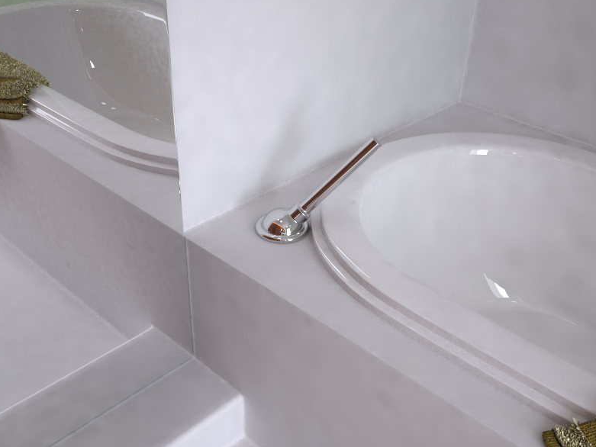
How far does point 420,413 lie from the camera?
106cm

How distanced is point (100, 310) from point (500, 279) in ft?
3.47

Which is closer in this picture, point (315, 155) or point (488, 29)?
point (315, 155)

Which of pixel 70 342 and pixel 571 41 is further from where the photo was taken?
pixel 571 41

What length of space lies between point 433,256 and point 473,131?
1.23ft

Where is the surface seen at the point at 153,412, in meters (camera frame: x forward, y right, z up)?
(1.39, -0.30, -0.39)

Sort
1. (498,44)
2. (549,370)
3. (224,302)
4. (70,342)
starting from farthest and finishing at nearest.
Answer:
(498,44), (224,302), (70,342), (549,370)

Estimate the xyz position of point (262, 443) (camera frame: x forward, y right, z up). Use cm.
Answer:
(146, -8, -48)

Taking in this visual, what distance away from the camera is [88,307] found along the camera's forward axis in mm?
1240

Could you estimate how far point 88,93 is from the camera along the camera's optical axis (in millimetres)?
1071

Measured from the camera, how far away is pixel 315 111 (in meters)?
1.54

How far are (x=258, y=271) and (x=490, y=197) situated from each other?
758 mm

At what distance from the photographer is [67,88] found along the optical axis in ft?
3.41

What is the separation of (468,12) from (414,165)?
52 centimetres

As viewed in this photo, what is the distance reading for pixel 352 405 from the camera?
1177 mm

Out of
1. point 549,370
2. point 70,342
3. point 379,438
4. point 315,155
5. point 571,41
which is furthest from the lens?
point 571,41

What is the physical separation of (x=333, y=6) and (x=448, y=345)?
767 mm

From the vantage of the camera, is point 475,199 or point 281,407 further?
point 475,199

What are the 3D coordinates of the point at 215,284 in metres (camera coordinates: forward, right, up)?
(1.35, -0.16, -0.12)

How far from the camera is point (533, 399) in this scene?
0.99 meters

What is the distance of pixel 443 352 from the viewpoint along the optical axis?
42.7 inches

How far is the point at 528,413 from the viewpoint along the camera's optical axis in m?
0.99

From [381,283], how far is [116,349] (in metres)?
0.55
